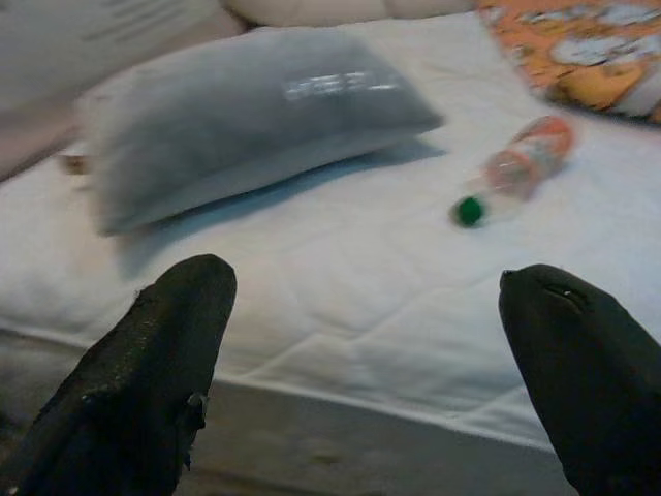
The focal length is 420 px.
The estimated depth of pixel column 175, row 278 from the camera is 8.5 cm.
Pixel column 175, row 278 and pixel column 264, row 132 are 38.8 cm apart.
Relative to pixel column 596, row 444, pixel column 368, row 386 is further back by 31.1 cm.
